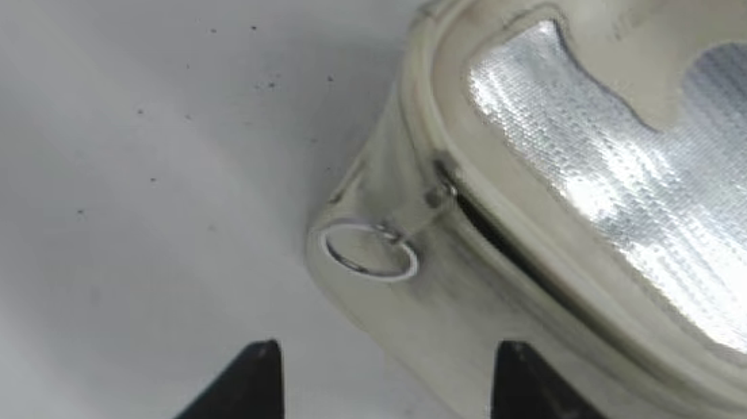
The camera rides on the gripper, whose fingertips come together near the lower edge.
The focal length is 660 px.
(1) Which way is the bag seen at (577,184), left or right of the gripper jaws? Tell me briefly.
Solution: Right.
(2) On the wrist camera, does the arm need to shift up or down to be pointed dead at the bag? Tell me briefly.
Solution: Up in the wrist-cam view.
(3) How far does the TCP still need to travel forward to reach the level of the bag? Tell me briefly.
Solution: 8.1 centimetres along the approach axis.
